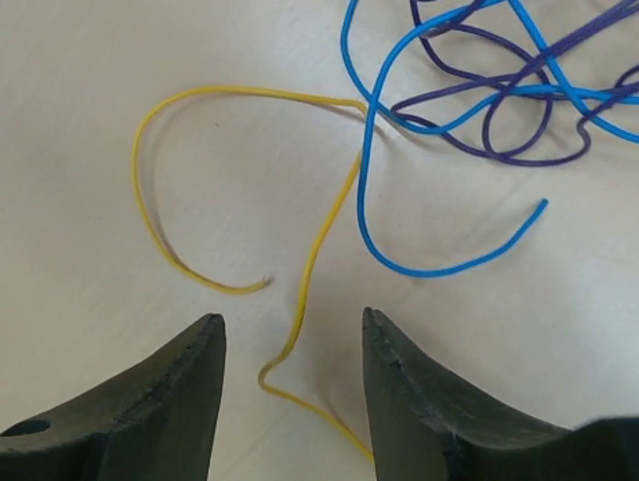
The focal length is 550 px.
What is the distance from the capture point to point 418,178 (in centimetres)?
17.2

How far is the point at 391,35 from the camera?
6.78 inches

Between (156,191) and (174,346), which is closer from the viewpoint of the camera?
(174,346)

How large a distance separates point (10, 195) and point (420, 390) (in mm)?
184

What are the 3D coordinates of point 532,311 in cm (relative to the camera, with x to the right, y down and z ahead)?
(6.5, 2.2, 16.6)

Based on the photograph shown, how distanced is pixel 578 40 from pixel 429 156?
0.175ft

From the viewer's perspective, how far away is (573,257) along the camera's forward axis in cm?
16.3

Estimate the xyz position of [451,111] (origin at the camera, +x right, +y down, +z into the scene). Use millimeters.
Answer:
(41, -40, 169)

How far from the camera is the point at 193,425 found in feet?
0.36

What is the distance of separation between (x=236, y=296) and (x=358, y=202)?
5.4cm

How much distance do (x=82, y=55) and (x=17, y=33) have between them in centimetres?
3.0

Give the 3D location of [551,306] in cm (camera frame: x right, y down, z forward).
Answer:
(7.0, 2.0, 16.5)

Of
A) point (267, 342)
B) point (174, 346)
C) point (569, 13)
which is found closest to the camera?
point (174, 346)

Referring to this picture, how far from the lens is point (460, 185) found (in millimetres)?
169

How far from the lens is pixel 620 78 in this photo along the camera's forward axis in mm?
157

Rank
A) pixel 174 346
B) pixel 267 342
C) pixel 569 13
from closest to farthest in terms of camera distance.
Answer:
1. pixel 174 346
2. pixel 569 13
3. pixel 267 342

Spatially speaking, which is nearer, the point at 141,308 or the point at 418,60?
the point at 418,60

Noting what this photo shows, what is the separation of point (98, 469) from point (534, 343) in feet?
0.46

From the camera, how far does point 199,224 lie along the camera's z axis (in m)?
0.19

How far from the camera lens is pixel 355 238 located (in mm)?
178

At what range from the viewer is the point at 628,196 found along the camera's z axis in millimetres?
159

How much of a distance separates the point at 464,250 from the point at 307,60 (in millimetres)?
79

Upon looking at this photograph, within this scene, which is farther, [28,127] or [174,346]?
[28,127]
